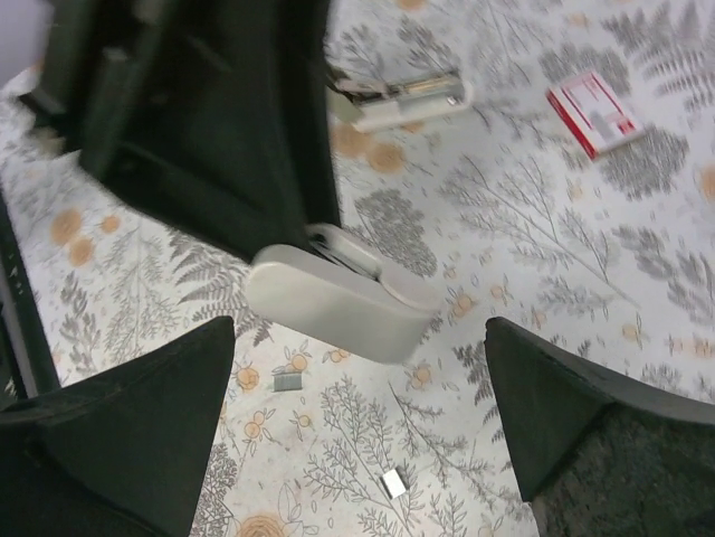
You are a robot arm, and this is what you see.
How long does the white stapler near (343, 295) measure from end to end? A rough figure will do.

0.06 meters.

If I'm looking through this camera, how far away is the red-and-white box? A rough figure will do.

0.33 meters.

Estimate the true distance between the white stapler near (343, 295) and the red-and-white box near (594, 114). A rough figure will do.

0.29 meters.

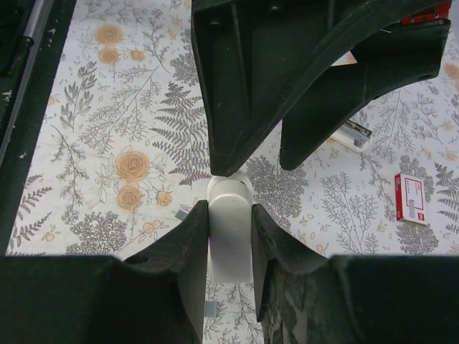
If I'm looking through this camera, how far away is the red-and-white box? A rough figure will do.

0.39 meters.

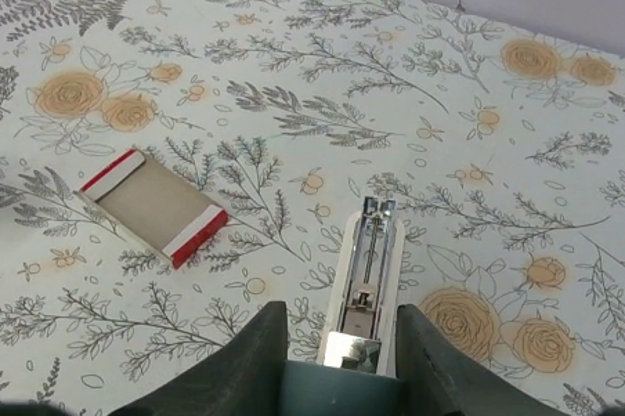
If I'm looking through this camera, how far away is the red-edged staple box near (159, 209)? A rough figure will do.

0.28 meters.

